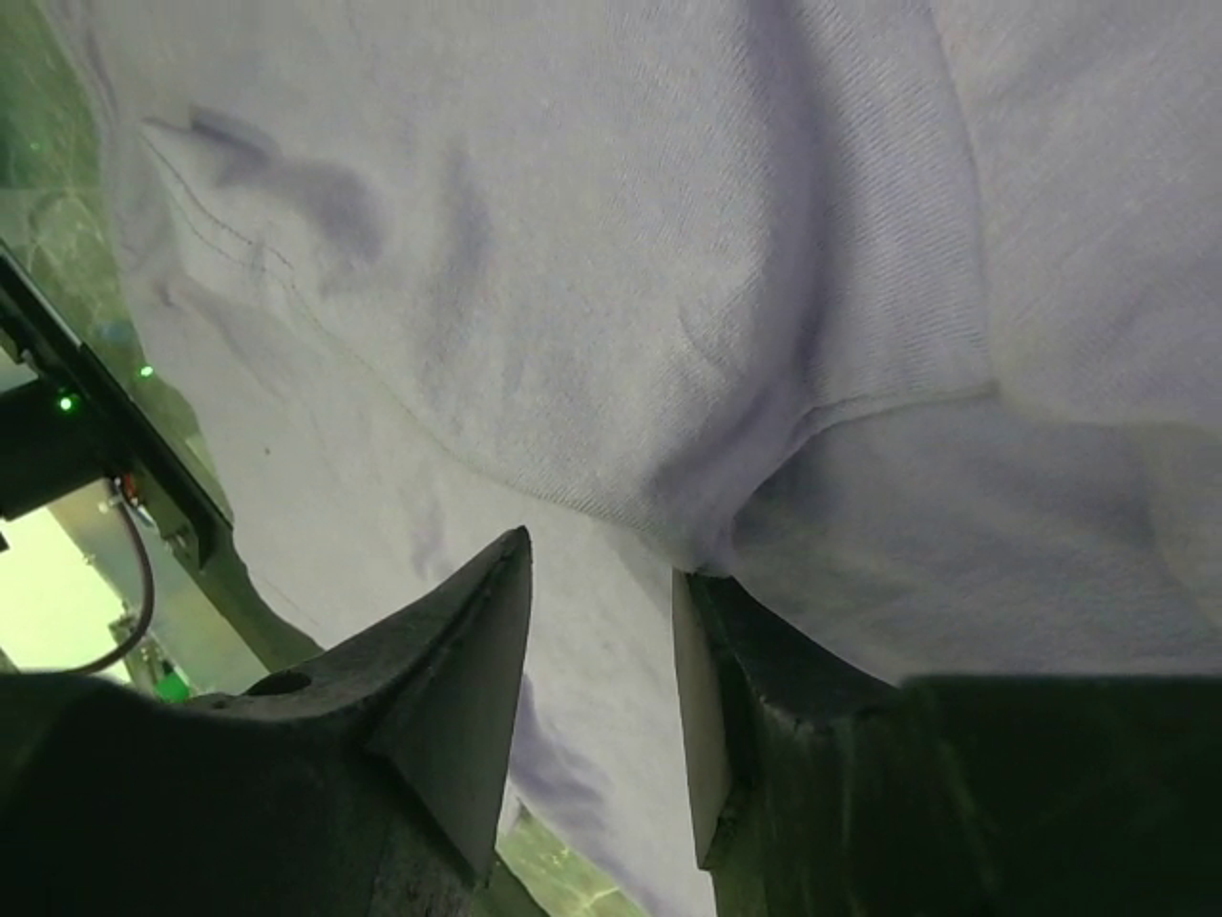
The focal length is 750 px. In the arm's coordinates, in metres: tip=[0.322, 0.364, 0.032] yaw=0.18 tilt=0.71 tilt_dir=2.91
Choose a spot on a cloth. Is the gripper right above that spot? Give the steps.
Cloth: pixel (816, 300)
Where the gripper would land: (644, 511)
Offset right in the image: about 0.035 m
Offset up in the image: about 0.060 m
Image right, in the arm's axes = (cos(yaw), sin(yaw)) = (cos(0.18), sin(0.18)) = (0.984, 0.179)
Image up, in the arm's axes = (-sin(yaw), cos(yaw)) = (-0.179, 0.984)
Move = offset right * image right + offset up * image up = 0.035 * (0.984, 0.179) + 0.060 * (-0.179, 0.984) = (0.024, 0.065) m
New position = tip + move = (0.322, 0.364) + (0.024, 0.065) = (0.346, 0.429) m
Distance to move = sqrt(0.024^2 + 0.065^2) = 0.069 m
Lined up (within 0.02 m)? 0.069 >= 0.02, so no
